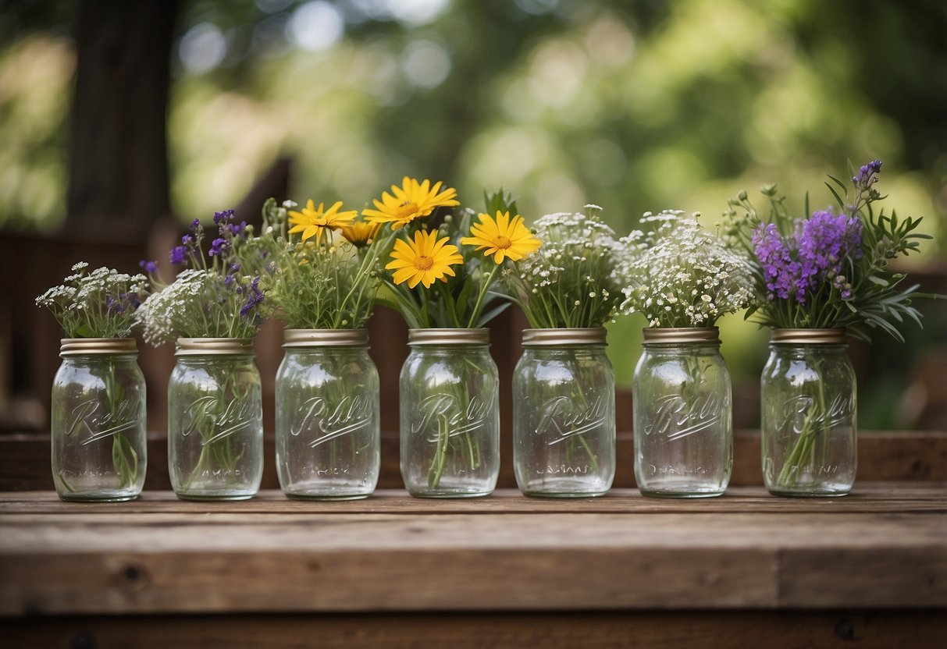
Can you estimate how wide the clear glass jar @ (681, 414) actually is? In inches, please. The clear glass jar @ (681, 414): about 2.9 inches.
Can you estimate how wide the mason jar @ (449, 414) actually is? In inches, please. The mason jar @ (449, 414): about 3.0 inches.
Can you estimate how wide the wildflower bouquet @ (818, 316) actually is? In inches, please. The wildflower bouquet @ (818, 316): about 5.1 inches.
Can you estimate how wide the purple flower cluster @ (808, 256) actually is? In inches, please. The purple flower cluster @ (808, 256): about 3.1 inches.
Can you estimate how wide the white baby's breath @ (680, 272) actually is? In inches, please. The white baby's breath @ (680, 272): about 4.3 inches.
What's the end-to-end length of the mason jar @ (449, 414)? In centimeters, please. Roughly 13.0 centimeters.
